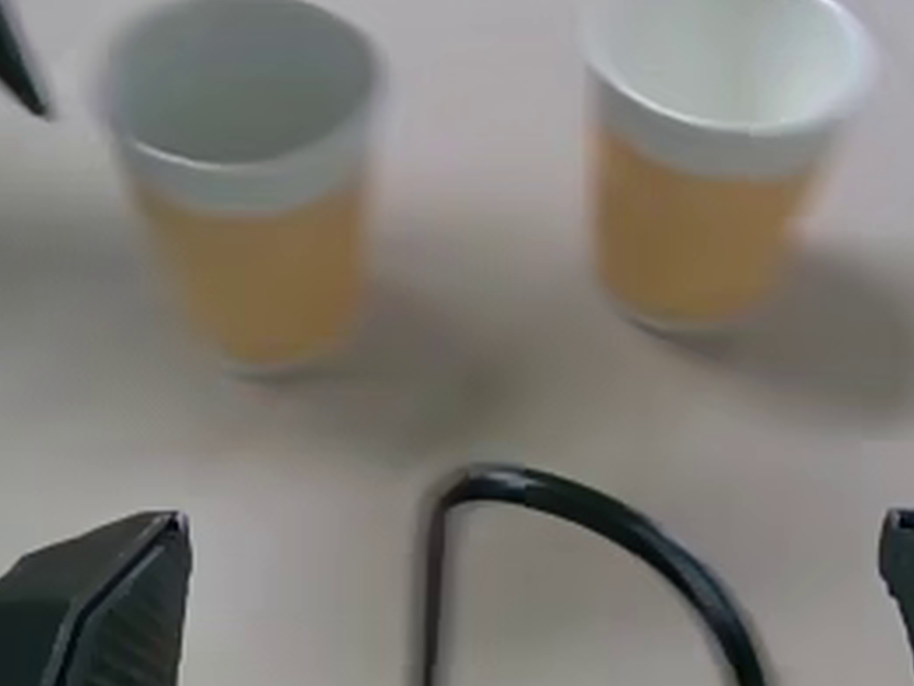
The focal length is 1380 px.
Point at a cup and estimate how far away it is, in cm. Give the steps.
Pixel: (730, 68)
Opposite edges: (592, 88), (808, 196)
Size in the image = sqrt((808 - 592)^2 + (196 - 88)^2) = 241 px
Physical size: about 6.3 cm
Distance from the camera = focal length * physical size / size in the image = 1380 * 6.3 / 241 = 36.1 cm
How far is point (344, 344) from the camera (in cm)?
39.2
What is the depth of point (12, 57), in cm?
31.7
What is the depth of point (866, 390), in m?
0.382
